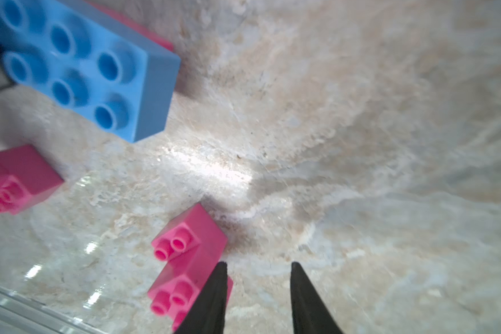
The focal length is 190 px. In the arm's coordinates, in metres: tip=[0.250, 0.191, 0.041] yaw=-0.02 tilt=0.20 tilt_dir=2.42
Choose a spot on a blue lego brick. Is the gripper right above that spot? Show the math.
Blue lego brick: at (107, 74)
Going straight down, the gripper lands at: (270, 231)
Gap right in the image ≈ -0.049 m
Gap up in the image ≈ 0.084 m
Image right, in the arm's axes = (cos(yaw), sin(yaw)) = (cos(-0.02), sin(-0.02)) = (1.000, -0.020)
Image up, in the arm's axes = (-sin(yaw), cos(yaw)) = (0.020, 1.000)
Move = gap right × image right + gap up × image up = -0.049 × (1.000, -0.020) + 0.084 × (0.020, 1.000) = (-0.047, 0.085) m
New position = tip + move = (0.250, 0.191) + (-0.047, 0.085) = (0.203, 0.276) m
Length of the move = √((-0.047)² + 0.085²) = 0.097 m
Lined up (within 0.02 m)? 0.097 ≥ 0.02, so no
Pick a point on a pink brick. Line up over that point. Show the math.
Pink brick: at (193, 229)
Going straight down, the gripper lands at: (270, 231)
Gap right in the image ≈ -0.042 m
Gap up in the image ≈ 0.010 m
Image right, in the arm's axes = (cos(yaw), sin(yaw)) = (cos(-0.02), sin(-0.02)) = (1.000, -0.020)
Image up, in the arm's axes = (-sin(yaw), cos(yaw)) = (0.020, 1.000)
Move = gap right × image right + gap up × image up = -0.042 × (1.000, -0.020) + 0.010 × (0.020, 1.000) = (-0.042, 0.011) m
New position = tip + move = (0.250, 0.191) + (-0.042, 0.011) = (0.208, 0.202) m
Length of the move = √((-0.042)² + 0.011²) = 0.043 m
Lined up already (within 0.02 m)? 0.043 ≥ 0.02, so no
